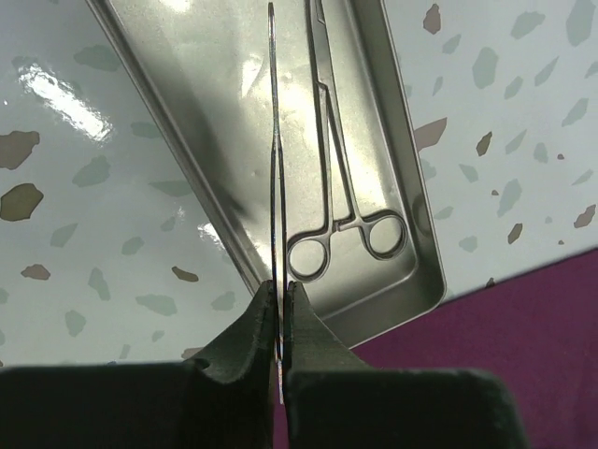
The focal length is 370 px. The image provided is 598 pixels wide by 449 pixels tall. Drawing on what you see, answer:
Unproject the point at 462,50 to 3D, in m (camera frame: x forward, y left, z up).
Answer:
(0.164, -0.072, 0.080)

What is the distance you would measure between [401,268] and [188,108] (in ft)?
0.460

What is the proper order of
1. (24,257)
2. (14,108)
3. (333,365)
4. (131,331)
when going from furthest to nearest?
(131,331), (24,257), (14,108), (333,365)

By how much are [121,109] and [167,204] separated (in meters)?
0.043

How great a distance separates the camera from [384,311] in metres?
0.200

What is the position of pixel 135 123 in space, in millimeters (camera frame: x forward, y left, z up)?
(147, 69, 42)

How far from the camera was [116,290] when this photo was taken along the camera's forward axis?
0.575ft

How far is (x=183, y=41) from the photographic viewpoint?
138 millimetres

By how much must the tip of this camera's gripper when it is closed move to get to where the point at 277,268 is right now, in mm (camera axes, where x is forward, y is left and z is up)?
(39, 6, 3)

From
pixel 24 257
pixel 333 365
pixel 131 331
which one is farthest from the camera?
pixel 131 331

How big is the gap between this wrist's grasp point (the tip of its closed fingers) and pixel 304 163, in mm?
59

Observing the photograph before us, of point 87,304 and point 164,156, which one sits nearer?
point 164,156

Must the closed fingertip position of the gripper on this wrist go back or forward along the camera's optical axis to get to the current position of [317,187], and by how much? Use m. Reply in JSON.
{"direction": "forward", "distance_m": 0.028}

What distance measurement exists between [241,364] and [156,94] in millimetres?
117

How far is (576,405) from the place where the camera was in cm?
31.3

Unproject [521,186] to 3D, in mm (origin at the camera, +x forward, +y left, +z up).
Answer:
(204, -122, 23)

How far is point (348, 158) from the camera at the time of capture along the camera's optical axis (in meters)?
0.174

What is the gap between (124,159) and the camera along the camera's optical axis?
152mm

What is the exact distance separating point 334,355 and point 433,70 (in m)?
0.142

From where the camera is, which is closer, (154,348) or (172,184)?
(172,184)

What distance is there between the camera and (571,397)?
0.306m

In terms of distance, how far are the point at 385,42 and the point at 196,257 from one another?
128mm

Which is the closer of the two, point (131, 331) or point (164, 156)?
point (164, 156)

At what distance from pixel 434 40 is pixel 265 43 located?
74mm

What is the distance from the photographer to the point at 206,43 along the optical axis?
0.461 ft

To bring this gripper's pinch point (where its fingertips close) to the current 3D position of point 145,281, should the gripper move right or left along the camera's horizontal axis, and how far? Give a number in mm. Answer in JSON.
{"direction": "left", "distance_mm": 70}

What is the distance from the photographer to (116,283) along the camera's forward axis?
17.4 cm
